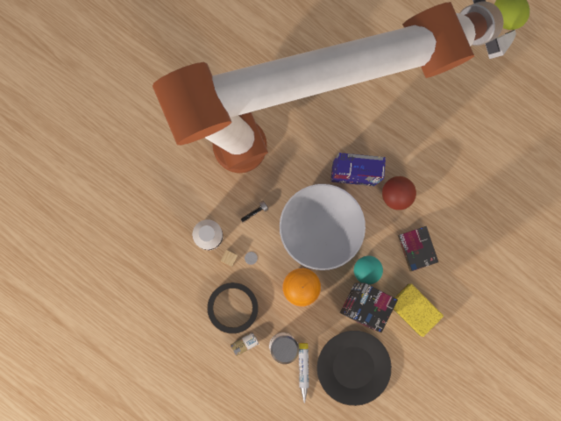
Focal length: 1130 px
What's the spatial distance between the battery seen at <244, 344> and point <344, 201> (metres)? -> about 0.34 m
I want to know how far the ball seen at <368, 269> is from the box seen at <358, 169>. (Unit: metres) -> about 0.21 m
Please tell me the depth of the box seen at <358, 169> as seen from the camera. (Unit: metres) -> about 2.06 m
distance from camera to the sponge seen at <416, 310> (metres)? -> about 2.18 m
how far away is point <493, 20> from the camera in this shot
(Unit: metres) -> about 1.80 m
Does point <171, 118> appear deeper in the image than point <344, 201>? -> nope
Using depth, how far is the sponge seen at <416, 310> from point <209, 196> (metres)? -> about 0.46 m
